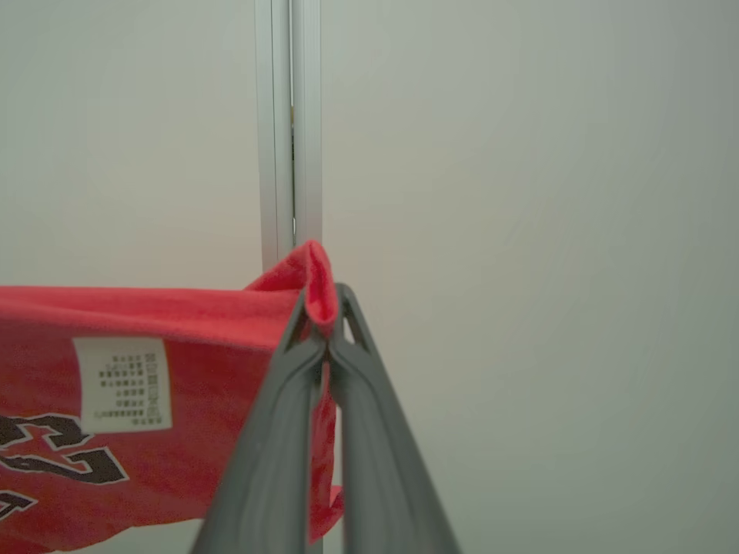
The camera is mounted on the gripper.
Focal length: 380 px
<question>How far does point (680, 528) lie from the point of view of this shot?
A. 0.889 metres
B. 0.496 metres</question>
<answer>B</answer>
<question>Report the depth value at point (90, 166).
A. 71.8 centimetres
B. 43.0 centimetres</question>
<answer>B</answer>
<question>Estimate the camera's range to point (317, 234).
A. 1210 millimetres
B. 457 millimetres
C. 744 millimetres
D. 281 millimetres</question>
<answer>B</answer>
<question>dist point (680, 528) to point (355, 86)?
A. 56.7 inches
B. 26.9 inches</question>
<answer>B</answer>
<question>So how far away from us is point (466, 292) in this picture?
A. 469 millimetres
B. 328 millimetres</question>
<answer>A</answer>
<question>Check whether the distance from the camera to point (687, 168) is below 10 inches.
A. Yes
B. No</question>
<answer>B</answer>
